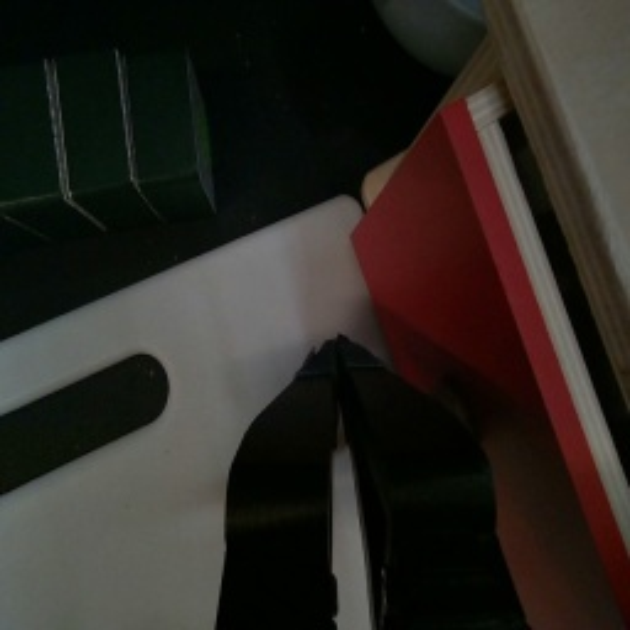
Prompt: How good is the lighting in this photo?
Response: Quite dim, with dark shadows.

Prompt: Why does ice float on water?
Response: Ice floats because water expands as it freezes, making ice less dense than liquid water.

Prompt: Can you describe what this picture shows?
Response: A black gripper is held over a white board with a slot-shaped opening, next to a red panel with pale edges and a dark green object on a black surface.

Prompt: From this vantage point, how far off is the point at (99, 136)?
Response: 12.1 centimeters

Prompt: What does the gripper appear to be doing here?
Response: It seems to be reaching toward the white board beside the red panel, though the exact task isn't clear.

